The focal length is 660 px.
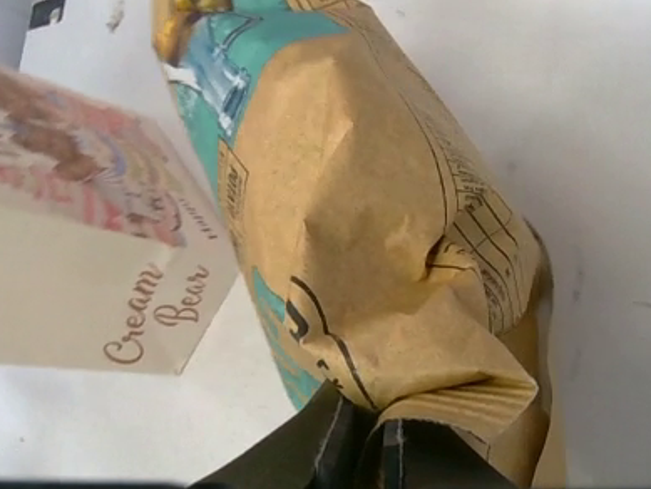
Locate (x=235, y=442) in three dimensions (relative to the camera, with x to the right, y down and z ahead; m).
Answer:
(-0.060, 0.133, 0.440)

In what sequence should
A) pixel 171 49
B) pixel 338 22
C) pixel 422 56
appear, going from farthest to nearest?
pixel 422 56 → pixel 171 49 → pixel 338 22

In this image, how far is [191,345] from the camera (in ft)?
1.610

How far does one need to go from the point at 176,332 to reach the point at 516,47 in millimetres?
297

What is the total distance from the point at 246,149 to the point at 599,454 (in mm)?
195

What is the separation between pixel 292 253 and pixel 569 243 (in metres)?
0.190

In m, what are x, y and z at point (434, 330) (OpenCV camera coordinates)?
(0.021, 0.017, 0.125)

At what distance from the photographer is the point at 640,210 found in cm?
26.6

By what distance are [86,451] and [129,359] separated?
17.8 centimetres

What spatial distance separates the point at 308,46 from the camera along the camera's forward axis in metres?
0.164

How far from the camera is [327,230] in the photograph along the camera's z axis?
0.137 m

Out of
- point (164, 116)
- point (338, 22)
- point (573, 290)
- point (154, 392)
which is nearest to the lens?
point (338, 22)

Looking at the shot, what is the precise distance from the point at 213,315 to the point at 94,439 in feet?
0.650

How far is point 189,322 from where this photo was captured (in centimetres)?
47.7

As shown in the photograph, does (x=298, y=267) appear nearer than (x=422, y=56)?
Yes

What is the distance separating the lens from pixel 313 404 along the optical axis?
11.2 cm

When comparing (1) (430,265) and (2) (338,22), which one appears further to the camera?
(2) (338,22)

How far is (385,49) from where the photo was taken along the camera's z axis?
0.182 metres

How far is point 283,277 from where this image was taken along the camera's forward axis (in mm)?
138

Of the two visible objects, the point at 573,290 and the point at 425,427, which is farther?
the point at 573,290

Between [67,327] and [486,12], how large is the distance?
31.4 centimetres

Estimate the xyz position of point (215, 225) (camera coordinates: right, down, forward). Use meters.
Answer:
(-0.077, -0.013, 0.480)

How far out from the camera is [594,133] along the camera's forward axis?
0.288 metres
